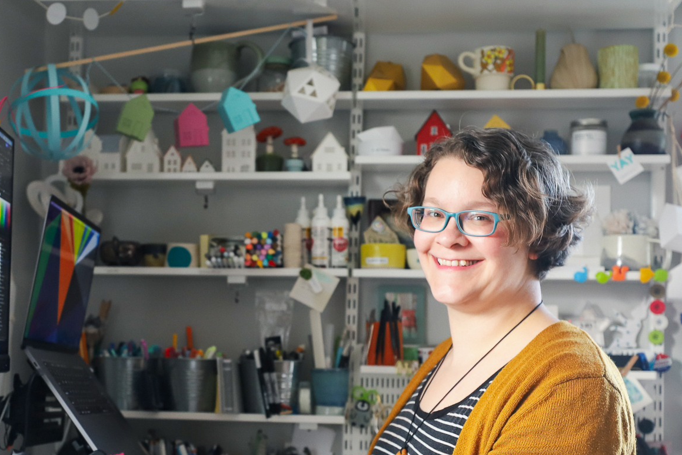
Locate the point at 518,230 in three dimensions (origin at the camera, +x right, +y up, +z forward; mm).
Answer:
(264, -6, 1217)

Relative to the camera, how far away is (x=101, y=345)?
2.38 meters

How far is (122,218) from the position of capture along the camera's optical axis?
2.48 m

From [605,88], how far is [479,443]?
5.06 ft

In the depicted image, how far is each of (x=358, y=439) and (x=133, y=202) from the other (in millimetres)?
1020

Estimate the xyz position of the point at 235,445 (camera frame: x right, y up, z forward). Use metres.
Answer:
(-0.32, -0.67, 2.36)

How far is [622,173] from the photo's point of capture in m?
2.26

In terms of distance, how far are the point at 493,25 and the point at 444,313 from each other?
89cm

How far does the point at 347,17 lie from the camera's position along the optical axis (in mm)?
2395

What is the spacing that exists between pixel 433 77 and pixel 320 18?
37cm

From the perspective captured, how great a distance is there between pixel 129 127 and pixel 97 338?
65 centimetres

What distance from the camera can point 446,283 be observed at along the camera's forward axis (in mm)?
1241

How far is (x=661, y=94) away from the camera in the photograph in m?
2.34

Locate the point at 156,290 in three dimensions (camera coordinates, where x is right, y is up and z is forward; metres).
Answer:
(-0.58, -0.20, 2.45)

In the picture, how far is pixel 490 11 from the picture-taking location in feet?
7.84

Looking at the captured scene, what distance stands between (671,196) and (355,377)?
3.55ft

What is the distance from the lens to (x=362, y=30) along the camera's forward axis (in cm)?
248

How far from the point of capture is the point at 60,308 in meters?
1.64
